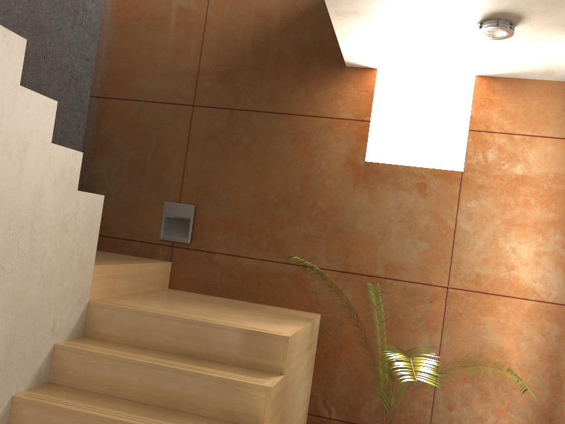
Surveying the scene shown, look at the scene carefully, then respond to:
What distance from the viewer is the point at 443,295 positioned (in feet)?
11.6

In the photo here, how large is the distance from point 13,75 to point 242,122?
6.06ft

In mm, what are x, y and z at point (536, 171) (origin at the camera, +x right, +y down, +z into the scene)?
(1514, -241, 3467)

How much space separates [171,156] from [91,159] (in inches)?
23.7

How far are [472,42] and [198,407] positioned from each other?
2.27 m

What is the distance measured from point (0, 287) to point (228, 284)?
173 centimetres

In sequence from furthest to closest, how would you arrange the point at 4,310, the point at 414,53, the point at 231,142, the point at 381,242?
the point at 231,142
the point at 381,242
the point at 414,53
the point at 4,310

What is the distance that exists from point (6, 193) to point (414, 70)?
251 centimetres

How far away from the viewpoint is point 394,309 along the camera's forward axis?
11.8 ft

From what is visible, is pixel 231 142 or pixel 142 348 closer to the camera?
pixel 142 348

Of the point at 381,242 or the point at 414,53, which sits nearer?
the point at 414,53

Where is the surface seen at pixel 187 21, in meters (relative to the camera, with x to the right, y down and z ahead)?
(-0.66, -1.32, 4.01)

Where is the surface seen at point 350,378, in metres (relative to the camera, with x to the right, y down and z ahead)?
(0.42, 1.04, 3.61)

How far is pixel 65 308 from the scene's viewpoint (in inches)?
108

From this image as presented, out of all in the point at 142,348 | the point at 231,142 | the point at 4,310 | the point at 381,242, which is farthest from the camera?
the point at 231,142

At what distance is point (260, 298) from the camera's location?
3767 mm

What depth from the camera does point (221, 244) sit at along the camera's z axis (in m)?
3.85

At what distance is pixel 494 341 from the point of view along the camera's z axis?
3.45m

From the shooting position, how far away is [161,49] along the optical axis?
13.2 ft

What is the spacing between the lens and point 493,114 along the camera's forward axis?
139 inches

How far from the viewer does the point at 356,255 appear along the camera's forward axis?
3656 mm

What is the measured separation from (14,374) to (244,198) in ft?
6.01
